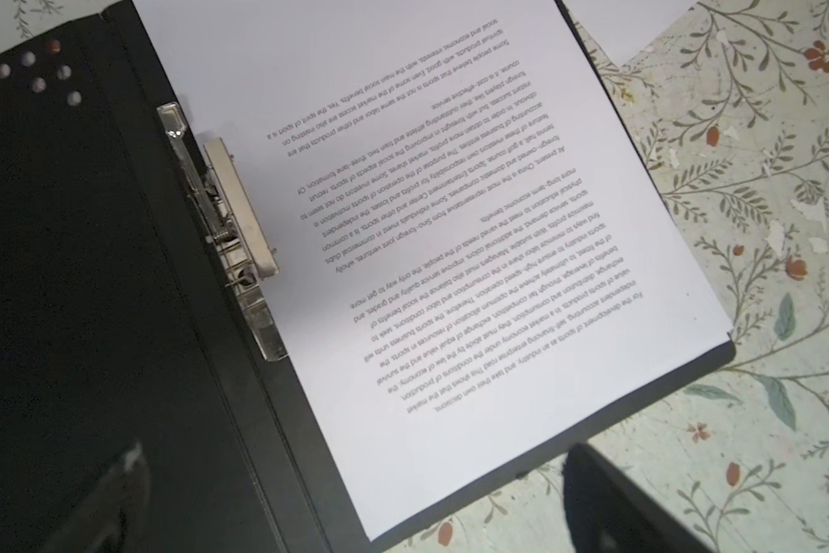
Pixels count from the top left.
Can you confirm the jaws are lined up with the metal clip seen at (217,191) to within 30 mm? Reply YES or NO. NO
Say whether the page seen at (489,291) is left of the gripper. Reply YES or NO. NO
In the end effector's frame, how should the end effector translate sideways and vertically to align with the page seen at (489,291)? right by 7.5 cm, then down by 4.2 cm
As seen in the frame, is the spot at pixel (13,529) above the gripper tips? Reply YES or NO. NO
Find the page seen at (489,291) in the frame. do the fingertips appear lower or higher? lower
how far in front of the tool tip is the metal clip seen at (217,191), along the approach around 14.9 cm
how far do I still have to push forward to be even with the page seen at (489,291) around 12.5 cm
